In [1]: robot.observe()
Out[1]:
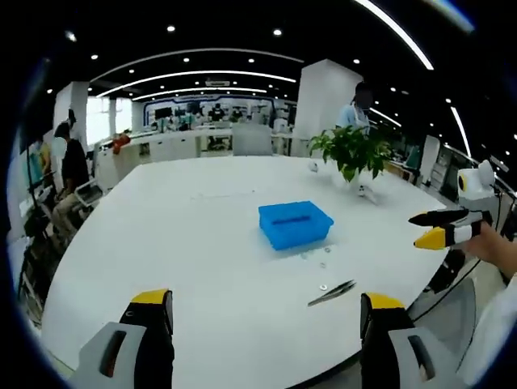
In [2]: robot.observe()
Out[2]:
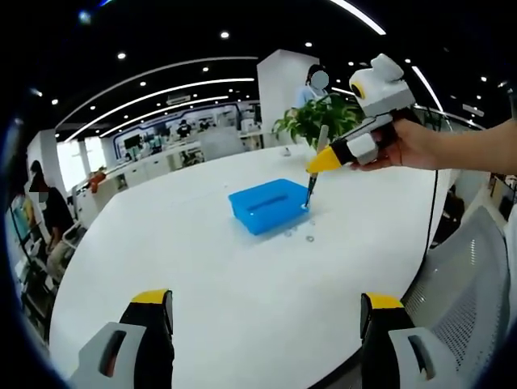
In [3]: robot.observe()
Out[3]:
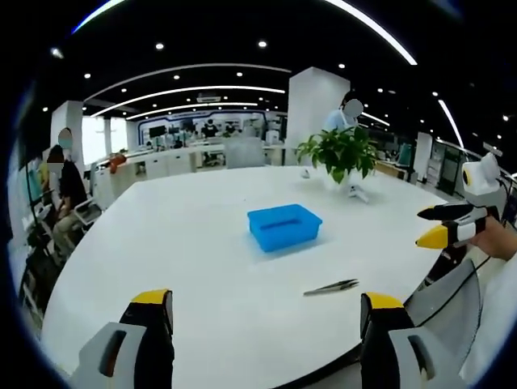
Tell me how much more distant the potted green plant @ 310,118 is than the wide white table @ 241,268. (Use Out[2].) 13.4 inches.
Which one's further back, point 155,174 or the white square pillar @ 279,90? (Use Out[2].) The white square pillar @ 279,90.
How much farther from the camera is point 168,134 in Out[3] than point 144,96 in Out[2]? 58.8 inches.
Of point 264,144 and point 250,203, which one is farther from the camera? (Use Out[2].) Point 264,144.
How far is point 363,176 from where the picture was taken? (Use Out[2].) 22.9 inches.
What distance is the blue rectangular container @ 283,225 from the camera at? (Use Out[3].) 19.4 inches.
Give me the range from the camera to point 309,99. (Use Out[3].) 105.7 inches.
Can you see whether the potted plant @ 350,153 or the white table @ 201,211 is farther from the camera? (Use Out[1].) The potted plant.
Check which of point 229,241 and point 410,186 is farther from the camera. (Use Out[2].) Point 410,186.
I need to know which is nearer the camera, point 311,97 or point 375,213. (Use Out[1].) Point 375,213.
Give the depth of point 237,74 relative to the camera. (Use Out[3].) 118.9 inches.
